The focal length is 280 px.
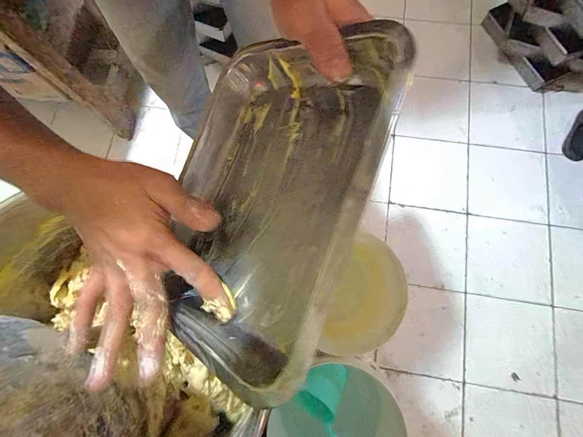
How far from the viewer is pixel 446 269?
102.0 centimetres

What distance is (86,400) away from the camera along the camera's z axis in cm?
24.9

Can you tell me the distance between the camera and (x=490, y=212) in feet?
3.416

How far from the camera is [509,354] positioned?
0.928m

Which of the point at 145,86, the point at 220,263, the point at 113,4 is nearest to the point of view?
the point at 220,263

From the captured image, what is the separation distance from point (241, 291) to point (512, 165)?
1293mm

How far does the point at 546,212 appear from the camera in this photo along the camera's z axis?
1029mm

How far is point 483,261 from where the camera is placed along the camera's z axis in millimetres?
1012

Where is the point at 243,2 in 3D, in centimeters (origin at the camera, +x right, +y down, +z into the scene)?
(-9.2, -42.0, 53.7)

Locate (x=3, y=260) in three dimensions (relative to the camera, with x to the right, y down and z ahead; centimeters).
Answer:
(-48.7, 7.2, 46.8)

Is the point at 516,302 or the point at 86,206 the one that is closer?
the point at 86,206

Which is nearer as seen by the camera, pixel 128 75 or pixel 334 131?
pixel 334 131

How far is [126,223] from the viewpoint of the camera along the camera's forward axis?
0.219 m

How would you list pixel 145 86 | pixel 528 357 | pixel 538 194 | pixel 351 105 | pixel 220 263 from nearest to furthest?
pixel 351 105 < pixel 220 263 < pixel 528 357 < pixel 538 194 < pixel 145 86

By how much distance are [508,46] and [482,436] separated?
1.501 metres

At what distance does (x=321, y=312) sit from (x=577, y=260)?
128.8cm

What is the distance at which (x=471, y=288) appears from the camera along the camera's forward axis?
3.257 feet

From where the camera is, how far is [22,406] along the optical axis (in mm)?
207

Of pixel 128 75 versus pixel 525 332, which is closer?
pixel 525 332

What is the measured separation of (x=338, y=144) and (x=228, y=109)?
0.426 ft

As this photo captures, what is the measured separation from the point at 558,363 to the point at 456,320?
0.338 metres

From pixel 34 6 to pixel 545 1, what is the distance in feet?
5.850

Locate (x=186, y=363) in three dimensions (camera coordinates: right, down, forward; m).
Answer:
(-0.183, 0.255, 0.485)
